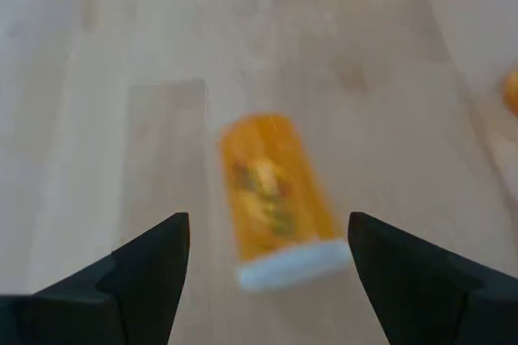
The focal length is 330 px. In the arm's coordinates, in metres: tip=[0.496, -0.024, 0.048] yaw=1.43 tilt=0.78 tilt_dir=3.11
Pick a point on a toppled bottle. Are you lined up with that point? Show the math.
Toppled bottle: at (274, 198)
Spot straight below the gripper: (272, 237)
Gap right in the picture ≈ 0.002 m
Gap up in the picture ≈ 0.017 m
Picture right, in the arm's axes = (cos(yaw), sin(yaw)) = (cos(1.43), sin(1.43)) = (0.140, 0.990)
Picture up, in the arm's axes = (-sin(yaw), cos(yaw)) = (-0.990, 0.140)
Move = gap right × picture right + gap up × picture up = 0.002 × (0.140, 0.990) + 0.017 × (-0.990, 0.140) = (-0.017, 0.004) m
Target = tip + move = (0.496, -0.024) + (-0.017, 0.004) = (0.479, -0.020) m
Length of the move = √((-0.017)² + 0.004²) = 0.017 m
Lined up (within 0.02 m)? 0.017 < 0.02, so yes
